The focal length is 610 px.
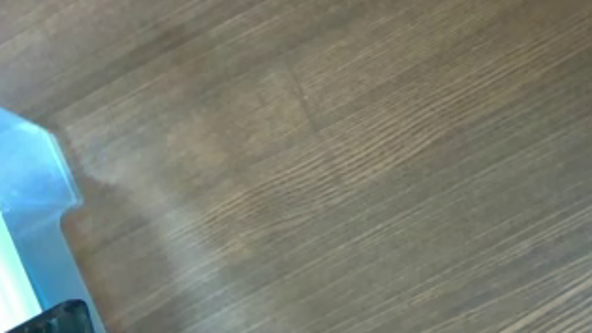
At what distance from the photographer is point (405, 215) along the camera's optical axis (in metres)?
0.384

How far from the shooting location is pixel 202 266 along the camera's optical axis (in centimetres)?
41.1

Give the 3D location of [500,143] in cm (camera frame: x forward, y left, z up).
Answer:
(37.4, -13.0, 1.4)

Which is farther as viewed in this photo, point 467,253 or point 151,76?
point 151,76

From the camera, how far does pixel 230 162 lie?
1.362 ft

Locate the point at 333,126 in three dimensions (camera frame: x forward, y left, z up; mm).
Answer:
(401, -26, 26)

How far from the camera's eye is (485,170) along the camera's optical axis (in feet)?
1.228

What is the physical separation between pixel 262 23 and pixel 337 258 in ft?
0.545

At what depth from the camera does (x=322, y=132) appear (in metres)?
0.403

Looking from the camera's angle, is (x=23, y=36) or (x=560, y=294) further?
(x=23, y=36)

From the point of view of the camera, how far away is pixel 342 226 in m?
0.392

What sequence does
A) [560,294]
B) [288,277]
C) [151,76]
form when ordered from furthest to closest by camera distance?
[151,76] → [288,277] → [560,294]

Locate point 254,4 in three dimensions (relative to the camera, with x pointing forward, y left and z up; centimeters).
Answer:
(42.5, 2.7, 11.2)

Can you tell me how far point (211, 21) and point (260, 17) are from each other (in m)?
0.034

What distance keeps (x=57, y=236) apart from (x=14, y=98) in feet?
0.341

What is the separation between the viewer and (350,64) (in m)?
0.404

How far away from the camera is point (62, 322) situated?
0.094 metres

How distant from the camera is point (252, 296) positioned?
400 mm

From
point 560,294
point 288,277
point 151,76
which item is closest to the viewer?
point 560,294

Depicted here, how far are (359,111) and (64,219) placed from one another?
0.678 feet

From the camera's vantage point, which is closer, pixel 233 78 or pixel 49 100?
pixel 233 78

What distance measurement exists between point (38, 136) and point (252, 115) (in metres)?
0.138

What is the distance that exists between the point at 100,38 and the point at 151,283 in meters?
0.172
